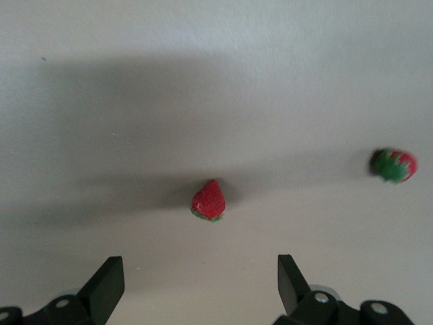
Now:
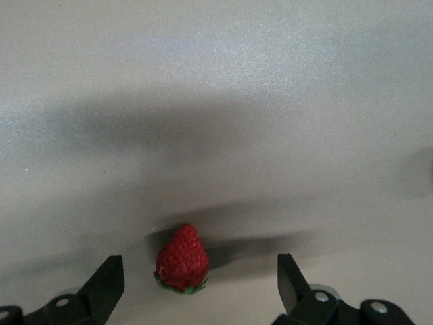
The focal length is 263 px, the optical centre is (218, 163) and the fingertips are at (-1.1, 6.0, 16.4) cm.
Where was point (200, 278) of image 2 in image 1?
[220, 213]
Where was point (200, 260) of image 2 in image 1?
[221, 203]
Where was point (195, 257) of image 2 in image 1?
[218, 201]
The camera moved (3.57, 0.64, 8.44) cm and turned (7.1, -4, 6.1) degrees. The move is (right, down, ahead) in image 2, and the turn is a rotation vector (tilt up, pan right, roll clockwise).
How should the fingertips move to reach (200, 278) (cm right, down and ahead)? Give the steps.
Same point in image 1: (220, 213)
Lens distortion: small
Without the rotation = (220, 213) rotated by (-7.1, 4, -6.1) degrees = (246, 246)
Shift in x = 246 - 200 = 46 px
Pixels from centre = 246 - 218 = 28 px
Depth = (focal length * move right - pixels from centre * move ahead) / shift = (263 * 3.57 - 28 * 8.44) / 46 = (938.91 - 236.32) / 46 = 702.59 / 46 = 15.3 cm
Right of the camera = (x - centre x) * depth / focal length = (200 - 218) * 15.3 / 263 = -1.0 cm
Down from the camera = (y - centre y) * depth / focal length = (278 - 163) * 15.3 / 263 = 6.7 cm
From the fingertips = (right, down, depth) - fingertips = (-1.0, 6.7, 15.3) - (-1.1, 6.0, 16.4) = (0.1, 0.7, -1.1) cm
Would the fingertips close on that exact spot? yes
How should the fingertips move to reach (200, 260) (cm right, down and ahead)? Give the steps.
Same point in image 1: (221, 203)
Lens distortion: small
Without the rotation = (221, 203) rotated by (-7.1, 4, -6.1) degrees = (246, 236)
Shift in x = 246 - 200 = 46 px
Pixels from centre = 246 - 218 = 28 px
Depth = (focal length * move right - pixels from centre * move ahead) / shift = (263 * 3.57 - 28 * 8.44) / 46 = (938.91 - 236.32) / 46 = 702.59 / 46 = 15.3 cm
Right of the camera = (x - centre x) * depth / focal length = (200 - 218) * 15.3 / 263 = -1.0 cm
Down from the camera = (y - centre y) * depth / focal length = (260 - 163) * 15.3 / 263 = 5.6 cm
From the fingertips = (right, down, depth) - fingertips = (-1.0, 5.6, 15.3) - (-1.1, 6.0, 16.4) = (0.1, -0.4, -1.1) cm
Would the fingertips close on that exact spot? yes
